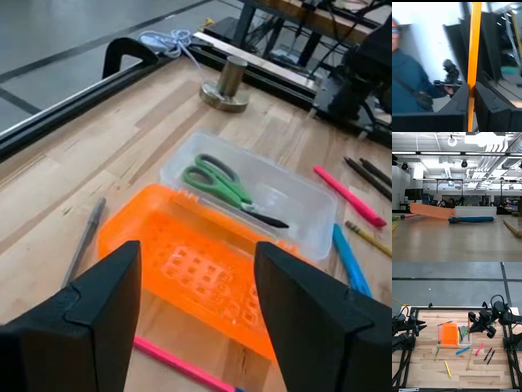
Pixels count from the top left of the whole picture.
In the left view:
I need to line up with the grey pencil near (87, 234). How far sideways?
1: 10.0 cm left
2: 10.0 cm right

1

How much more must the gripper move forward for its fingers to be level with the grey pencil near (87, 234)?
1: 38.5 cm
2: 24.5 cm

2

